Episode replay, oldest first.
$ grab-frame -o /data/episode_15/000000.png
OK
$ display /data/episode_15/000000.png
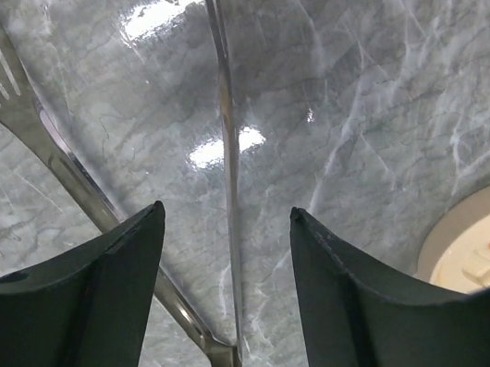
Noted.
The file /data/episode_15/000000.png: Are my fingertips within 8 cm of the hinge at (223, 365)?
No
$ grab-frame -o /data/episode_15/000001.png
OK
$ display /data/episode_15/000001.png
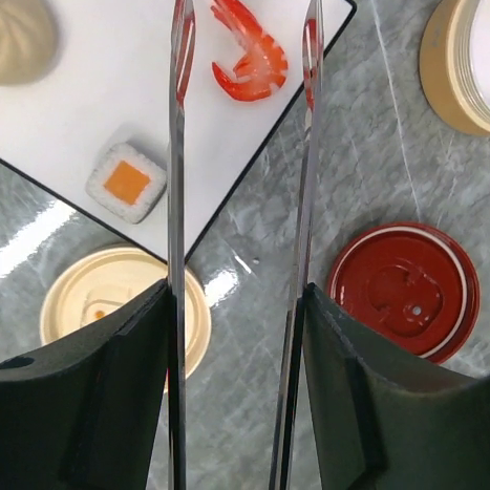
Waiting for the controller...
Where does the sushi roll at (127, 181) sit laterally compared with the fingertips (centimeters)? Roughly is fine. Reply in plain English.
The off-center distance of the sushi roll at (127, 181) from the gripper centerline is 7 cm to the left.
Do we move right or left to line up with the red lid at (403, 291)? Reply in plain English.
The red lid at (403, 291) is positioned to the gripper's right.
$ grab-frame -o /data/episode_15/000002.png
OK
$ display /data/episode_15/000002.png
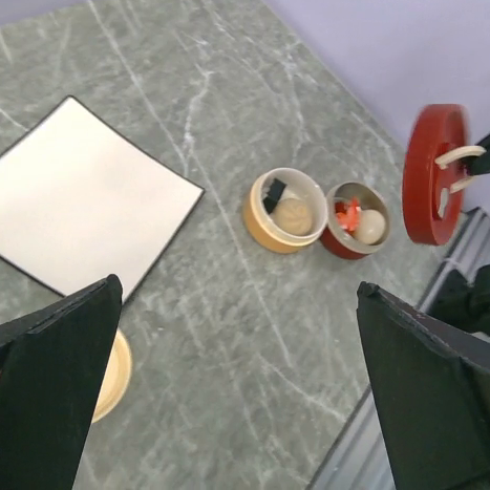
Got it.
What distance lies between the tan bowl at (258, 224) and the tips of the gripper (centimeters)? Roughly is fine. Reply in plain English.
The distance separating the tan bowl at (258, 224) from the fingertips is 40 cm.
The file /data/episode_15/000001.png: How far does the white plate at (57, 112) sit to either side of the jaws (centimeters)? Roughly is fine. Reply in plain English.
The left-right offset of the white plate at (57, 112) with respect to the end effector is 12 cm to the left.
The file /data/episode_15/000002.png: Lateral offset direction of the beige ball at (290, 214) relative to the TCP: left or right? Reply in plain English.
With the gripper as reference, the beige ball at (290, 214) sits to the right.
